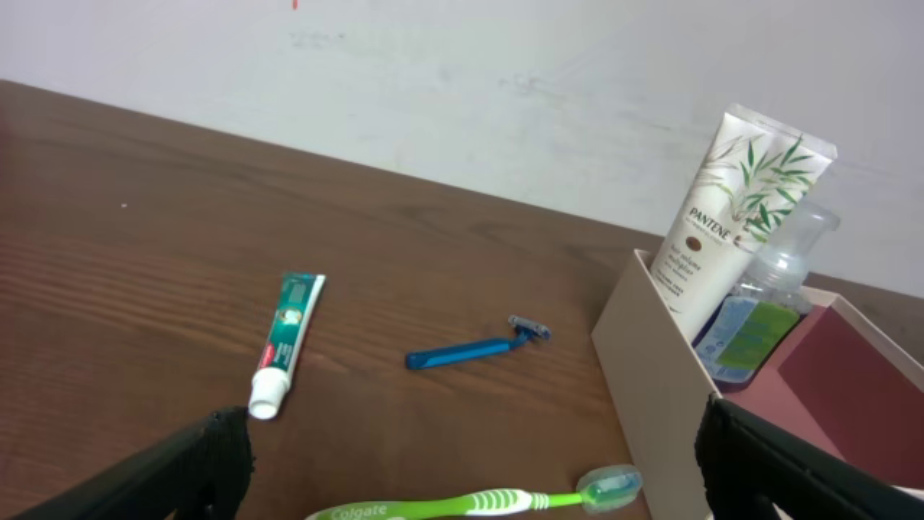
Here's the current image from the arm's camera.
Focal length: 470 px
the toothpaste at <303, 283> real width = 0.9 in
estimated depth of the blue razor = 13.4 in
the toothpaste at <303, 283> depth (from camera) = 14.0 in
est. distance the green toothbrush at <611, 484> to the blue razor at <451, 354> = 5.3 in
